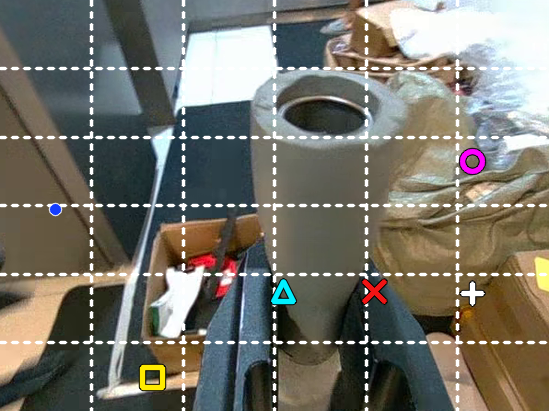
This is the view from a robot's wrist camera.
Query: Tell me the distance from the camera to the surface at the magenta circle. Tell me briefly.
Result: Close to 74.4 centimeters.
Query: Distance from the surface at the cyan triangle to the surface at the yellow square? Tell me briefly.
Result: Roughly 91.4 centimeters in a straight line.
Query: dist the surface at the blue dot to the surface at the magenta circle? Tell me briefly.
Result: Somewhere around 93.2 centimeters.
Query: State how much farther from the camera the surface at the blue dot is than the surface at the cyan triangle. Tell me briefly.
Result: Approximately 81.4 centimeters.
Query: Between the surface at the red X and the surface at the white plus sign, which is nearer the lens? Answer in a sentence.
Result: It's the surface at the red X.
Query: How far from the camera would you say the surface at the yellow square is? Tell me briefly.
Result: Close to 85.9 centimeters.
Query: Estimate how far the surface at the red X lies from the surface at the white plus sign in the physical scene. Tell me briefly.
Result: Looks like 82.6 centimeters.
